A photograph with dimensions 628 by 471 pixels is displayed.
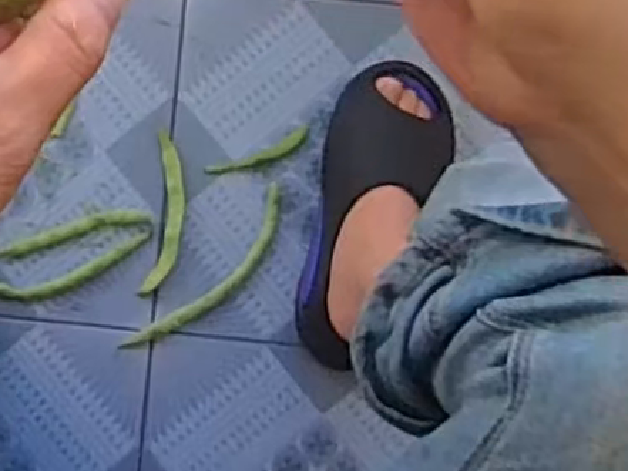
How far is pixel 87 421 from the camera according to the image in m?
0.750

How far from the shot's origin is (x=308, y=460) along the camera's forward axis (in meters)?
0.801

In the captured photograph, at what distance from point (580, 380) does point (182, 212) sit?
43.6cm

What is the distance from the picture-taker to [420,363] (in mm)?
518

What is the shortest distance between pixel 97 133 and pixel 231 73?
12.6 cm

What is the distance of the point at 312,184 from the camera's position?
0.794 meters

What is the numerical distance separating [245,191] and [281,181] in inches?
1.23

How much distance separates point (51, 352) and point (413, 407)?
34.2cm

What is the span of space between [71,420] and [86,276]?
124 millimetres

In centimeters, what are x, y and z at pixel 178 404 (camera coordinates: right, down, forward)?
(-11.8, 14.6, 77.2)

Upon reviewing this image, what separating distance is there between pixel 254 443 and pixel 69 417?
16.1cm

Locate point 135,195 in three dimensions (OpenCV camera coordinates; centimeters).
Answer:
(-15.2, -3.4, 75.9)

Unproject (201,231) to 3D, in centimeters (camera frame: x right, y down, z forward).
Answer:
(-9.8, -0.4, 77.3)

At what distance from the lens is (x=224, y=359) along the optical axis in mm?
783

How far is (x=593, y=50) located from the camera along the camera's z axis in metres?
0.248

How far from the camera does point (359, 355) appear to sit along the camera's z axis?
1.748ft

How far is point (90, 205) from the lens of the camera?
29.56 inches

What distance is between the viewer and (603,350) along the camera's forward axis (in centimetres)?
38.3
